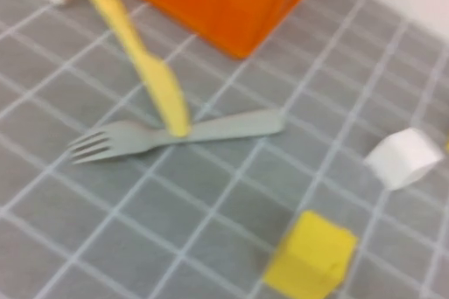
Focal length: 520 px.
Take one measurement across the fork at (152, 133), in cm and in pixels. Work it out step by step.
Real span ~ 15.5 cm
Edge pixels: (69, 146), (281, 114)
Apparent span = sqrt((281 - 69)**2 + (146 - 114)**2) = 214 px
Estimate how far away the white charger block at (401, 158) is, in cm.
37.1
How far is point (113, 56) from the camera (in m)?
0.386
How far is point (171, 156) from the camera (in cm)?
34.8
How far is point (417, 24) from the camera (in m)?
0.526
